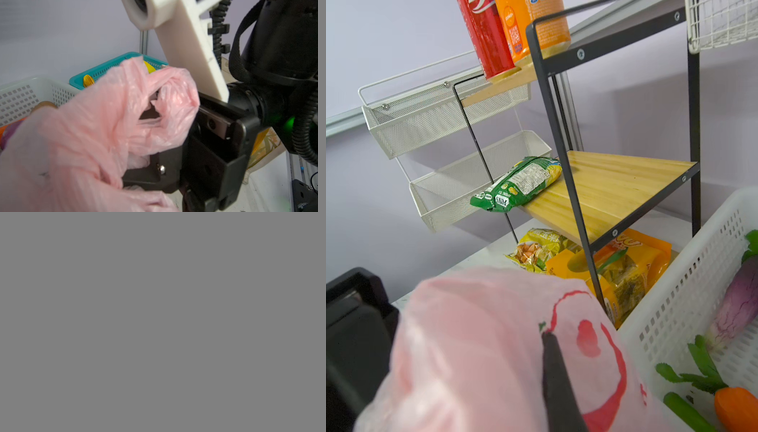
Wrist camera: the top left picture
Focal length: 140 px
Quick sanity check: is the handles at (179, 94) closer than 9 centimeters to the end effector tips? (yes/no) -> Yes
